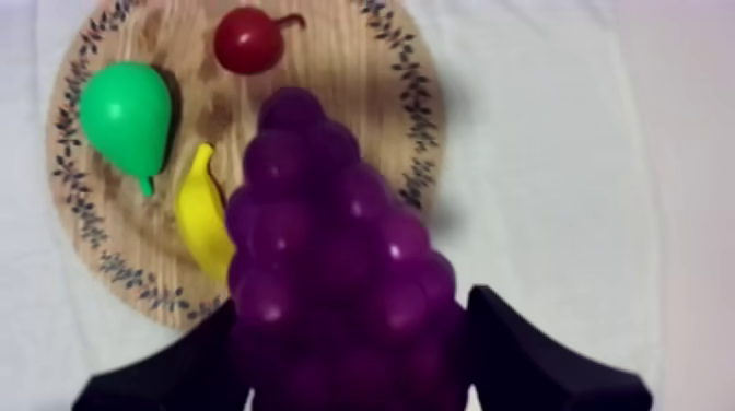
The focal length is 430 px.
Pixel (x=23, y=134) sits 24.5 cm from the camera.
From the viewpoint of this photo, pixel (x=412, y=61) is 29.8 cm away.
Looking through the camera, pixel (x=572, y=163) is about 34.0 cm away.
The vector from pixel (x=524, y=127) to pixel (x=412, y=61) has a length of 10.7 cm.
Measured from the camera, pixel (x=251, y=86) is 28.5 cm away.
As far as I can tell, pixel (x=567, y=23) is 33.2 cm from the camera.
